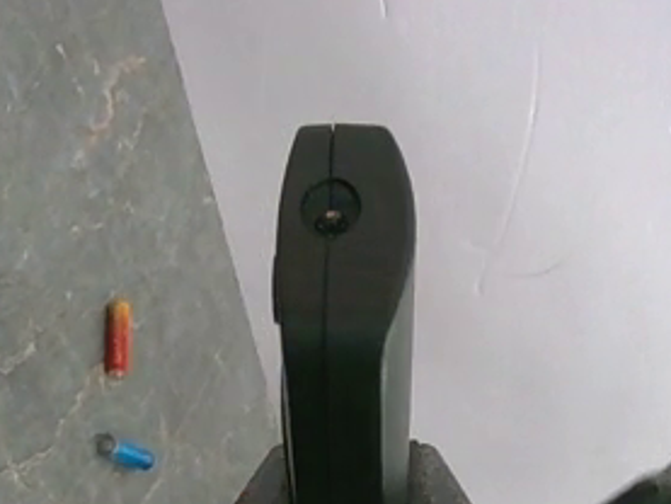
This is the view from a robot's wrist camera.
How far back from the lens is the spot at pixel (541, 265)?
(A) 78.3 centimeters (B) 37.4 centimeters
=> (A)
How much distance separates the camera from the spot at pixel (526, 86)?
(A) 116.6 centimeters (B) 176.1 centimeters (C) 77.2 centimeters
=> (C)
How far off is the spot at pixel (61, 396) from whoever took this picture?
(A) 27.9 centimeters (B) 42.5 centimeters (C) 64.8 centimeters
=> (B)
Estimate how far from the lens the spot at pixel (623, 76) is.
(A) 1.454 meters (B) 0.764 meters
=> (B)
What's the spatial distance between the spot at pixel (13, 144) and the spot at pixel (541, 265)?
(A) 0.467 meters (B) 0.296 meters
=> (A)
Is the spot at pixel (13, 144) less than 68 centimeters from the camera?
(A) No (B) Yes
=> (B)
